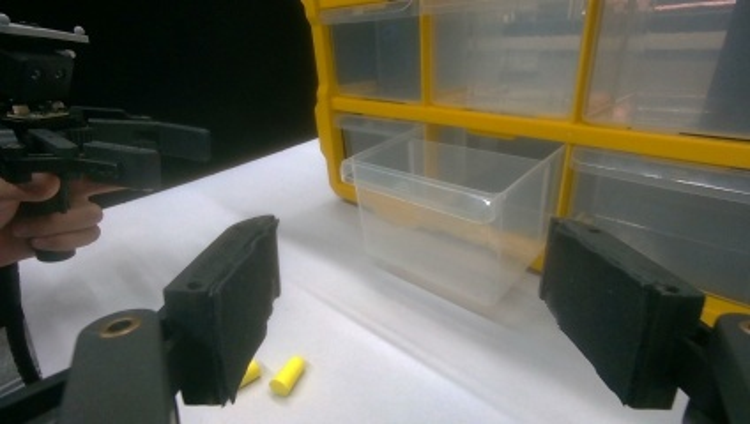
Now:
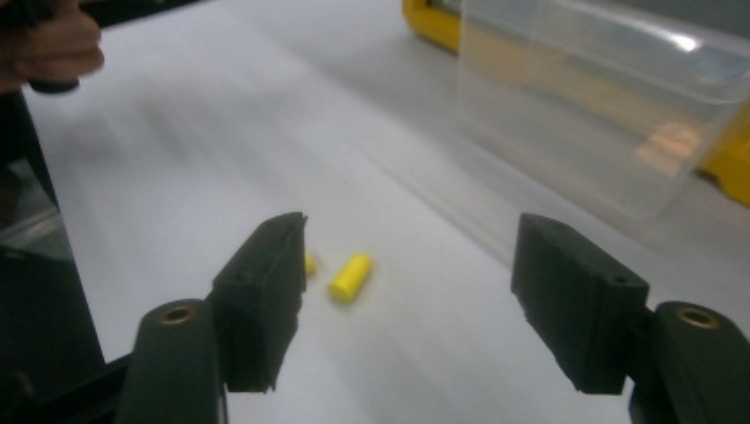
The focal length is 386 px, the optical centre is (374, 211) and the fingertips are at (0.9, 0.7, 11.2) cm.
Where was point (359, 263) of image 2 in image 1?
[295, 363]
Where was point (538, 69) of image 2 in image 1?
[422, 216]
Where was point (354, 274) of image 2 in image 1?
[291, 372]
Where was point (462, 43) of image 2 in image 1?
[359, 201]
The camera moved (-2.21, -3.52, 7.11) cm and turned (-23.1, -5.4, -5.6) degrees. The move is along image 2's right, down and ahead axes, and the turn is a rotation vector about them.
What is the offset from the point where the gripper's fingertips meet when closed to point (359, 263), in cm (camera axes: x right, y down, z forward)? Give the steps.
Match in image 1: (295, 363)
Lens distortion: small
With the camera's turn undone = (295, 363) rotated by (23.1, 5.4, 5.6) degrees = (331, 193)
Disparity in y = 193 - 263 = -70 px
Pixels from centre = 193 - 211 = -18 px
Depth = (focal length · move down - pixels from centre · move ahead) / disparity = (386 · (-3.52) - (-18) · 7.11) / (-70) = (-1358.72 - (-127.98)) / (-70) = -1230.74 / (-70) = 17.6 cm
Right of the camera = (x - centre x) · depth / focal length = (359 - 374) · 17.6 / 386 = -0.7 cm
Down from the camera = (y - centre y) · depth / focal length = (263 - 211) · 17.6 / 386 = 2.4 cm
Offset = (right, down, depth) - fingertips = (-0.7, 2.4, 17.6) - (0.9, 0.7, 11.2) = (-1.6, 1.7, 6.4) cm
Would the fingertips close on that exact spot? no
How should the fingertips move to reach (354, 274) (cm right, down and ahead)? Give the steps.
Match in image 1: (291, 372)
Lens distortion: small
With the camera's turn undone = (291, 372) rotated by (23.1, 5.4, 5.6) degrees = (327, 201)
Disparity in y = 201 - 274 = -73 px
Pixels from centre = 201 - 211 = -10 px
Depth = (focal length · move down - pixels from centre · move ahead) / disparity = (386 · (-3.52) - (-10) · 7.11) / (-73) = (-1358.72 - (-71.1)) / (-73) = -1287.62 / (-73) = 17.6 cm
Right of the camera = (x - centre x) · depth / focal length = (354 - 374) · 17.6 / 386 = -0.9 cm
Down from the camera = (y - centre y) · depth / focal length = (274 - 211) · 17.6 / 386 = 2.9 cm
Offset = (right, down, depth) - fingertips = (-0.9, 2.9, 17.6) - (0.9, 0.7, 11.2) = (-1.8, 2.2, 6.4) cm
Would the fingertips close on that exact spot? no
